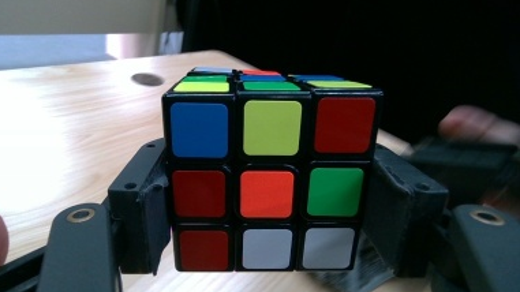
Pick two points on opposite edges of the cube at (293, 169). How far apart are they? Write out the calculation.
Physical size ~ 5.9 cm
Opposite edges: (167, 169), (370, 169)
Size in pixels = 370 - 167 = 203 px
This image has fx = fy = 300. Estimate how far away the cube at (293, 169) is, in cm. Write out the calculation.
Distance from the camera = focal length * physical size / size in pixels = 300 * 5.9 / 203 = 8.7 cm
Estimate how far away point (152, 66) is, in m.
0.509
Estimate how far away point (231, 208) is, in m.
0.090
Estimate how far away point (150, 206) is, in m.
0.077
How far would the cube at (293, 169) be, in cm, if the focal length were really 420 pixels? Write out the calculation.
Distance from the camera = focal length * physical size / size in pixels = 420 * 5.9 / 203 = 12.2 cm
